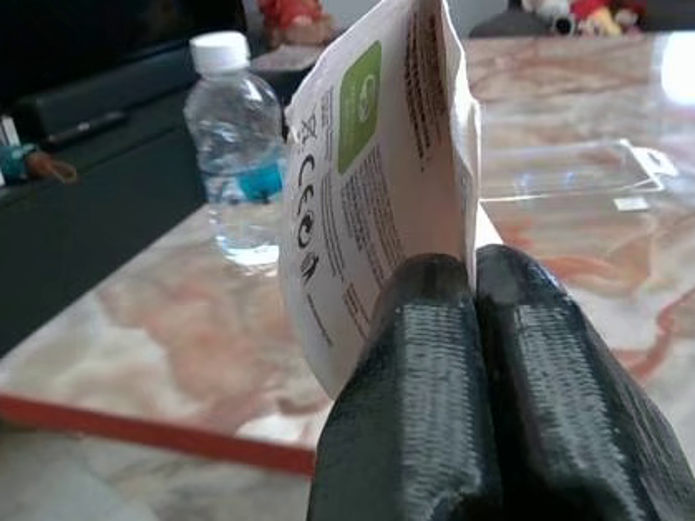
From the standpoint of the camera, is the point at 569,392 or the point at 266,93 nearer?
the point at 569,392

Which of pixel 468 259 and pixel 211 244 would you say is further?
pixel 211 244

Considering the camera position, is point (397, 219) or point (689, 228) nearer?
point (397, 219)

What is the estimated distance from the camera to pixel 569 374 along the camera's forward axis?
6.2cm

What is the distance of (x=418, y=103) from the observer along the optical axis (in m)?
0.122

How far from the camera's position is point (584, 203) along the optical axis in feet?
1.492

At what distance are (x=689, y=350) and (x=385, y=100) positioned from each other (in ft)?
0.809

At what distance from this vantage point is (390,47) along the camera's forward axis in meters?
0.128

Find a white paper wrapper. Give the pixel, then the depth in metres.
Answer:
(375, 160), 0.130 metres

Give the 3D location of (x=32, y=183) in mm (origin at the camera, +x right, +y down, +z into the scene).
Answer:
(-517, -129, 1167)

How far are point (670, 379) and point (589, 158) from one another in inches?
10.90

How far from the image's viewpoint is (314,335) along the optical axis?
0.510ft

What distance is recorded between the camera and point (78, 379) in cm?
36.6

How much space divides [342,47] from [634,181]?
0.393m

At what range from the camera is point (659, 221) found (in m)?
0.419

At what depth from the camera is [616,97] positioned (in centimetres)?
67.3

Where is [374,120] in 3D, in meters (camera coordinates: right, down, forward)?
(0.005, -0.027, 0.130)

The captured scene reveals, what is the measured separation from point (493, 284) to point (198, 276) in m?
0.381
